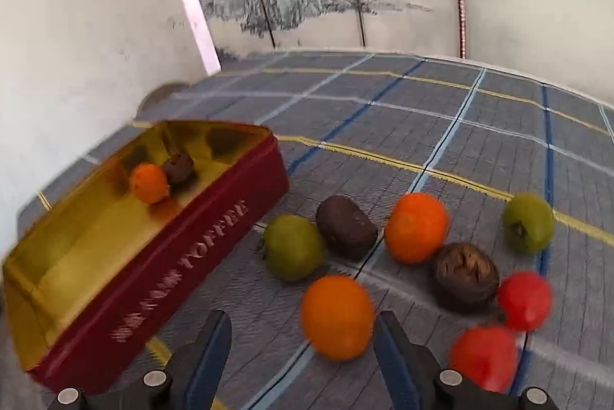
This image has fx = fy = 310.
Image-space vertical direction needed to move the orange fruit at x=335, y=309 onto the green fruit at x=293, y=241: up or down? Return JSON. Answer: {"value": "up"}
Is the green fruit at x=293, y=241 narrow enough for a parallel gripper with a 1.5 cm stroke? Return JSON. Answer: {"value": false}
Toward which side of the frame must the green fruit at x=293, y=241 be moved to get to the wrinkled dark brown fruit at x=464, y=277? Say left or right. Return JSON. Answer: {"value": "right"}
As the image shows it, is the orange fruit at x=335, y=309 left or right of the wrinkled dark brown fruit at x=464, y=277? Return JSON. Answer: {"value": "left"}
